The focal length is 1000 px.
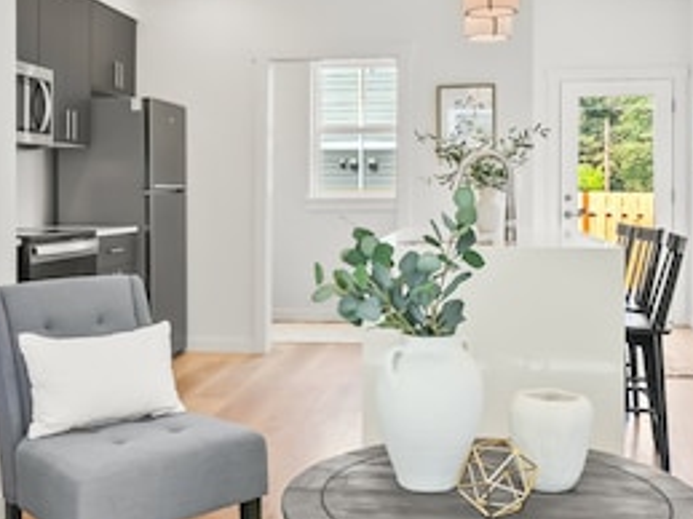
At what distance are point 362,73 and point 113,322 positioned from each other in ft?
18.2

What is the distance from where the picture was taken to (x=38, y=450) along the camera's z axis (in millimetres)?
2650

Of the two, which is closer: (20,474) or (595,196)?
(20,474)

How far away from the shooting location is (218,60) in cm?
666

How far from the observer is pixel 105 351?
287cm

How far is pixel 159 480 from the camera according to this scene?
2570 millimetres

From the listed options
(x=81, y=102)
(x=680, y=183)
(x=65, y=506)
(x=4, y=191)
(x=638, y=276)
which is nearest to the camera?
(x=65, y=506)

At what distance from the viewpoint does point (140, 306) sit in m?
3.22

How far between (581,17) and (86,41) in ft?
13.7

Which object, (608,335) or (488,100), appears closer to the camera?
(608,335)

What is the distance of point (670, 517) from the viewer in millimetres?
1855

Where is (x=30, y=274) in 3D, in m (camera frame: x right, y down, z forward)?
(-1.45, 0.06, 4.61)

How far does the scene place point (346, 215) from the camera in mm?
8310

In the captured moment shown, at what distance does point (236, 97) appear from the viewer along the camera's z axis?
262 inches

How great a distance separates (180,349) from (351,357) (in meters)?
1.15

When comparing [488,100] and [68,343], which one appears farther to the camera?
[488,100]

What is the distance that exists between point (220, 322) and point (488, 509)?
16.4 feet

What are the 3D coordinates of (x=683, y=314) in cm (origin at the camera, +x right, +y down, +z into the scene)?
(267, 42, 796)

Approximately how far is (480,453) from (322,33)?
15.5 feet

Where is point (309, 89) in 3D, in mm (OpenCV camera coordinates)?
(-317, -1449, 8361)

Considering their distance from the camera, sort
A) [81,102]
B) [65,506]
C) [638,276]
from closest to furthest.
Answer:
1. [65,506]
2. [638,276]
3. [81,102]

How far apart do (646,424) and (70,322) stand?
9.63 ft

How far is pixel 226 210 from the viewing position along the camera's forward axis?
6.69m
